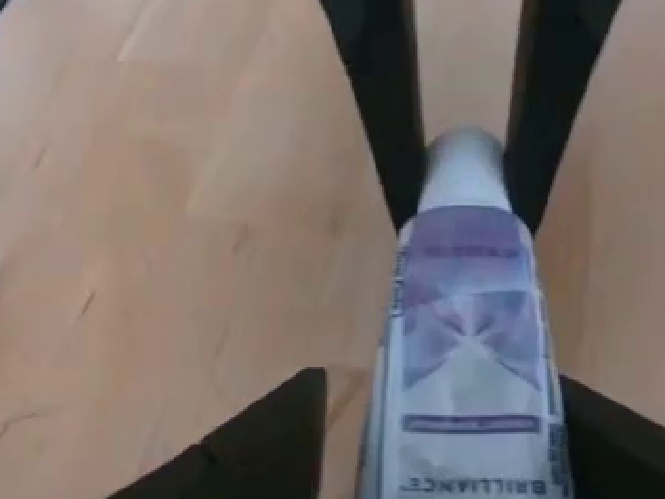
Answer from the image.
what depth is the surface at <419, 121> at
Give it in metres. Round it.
0.11

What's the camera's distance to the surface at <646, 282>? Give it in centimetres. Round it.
14

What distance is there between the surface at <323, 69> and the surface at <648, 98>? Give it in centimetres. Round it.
9

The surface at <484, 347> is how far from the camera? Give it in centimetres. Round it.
9

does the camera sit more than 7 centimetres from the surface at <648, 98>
Yes

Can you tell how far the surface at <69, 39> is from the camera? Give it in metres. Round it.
0.22

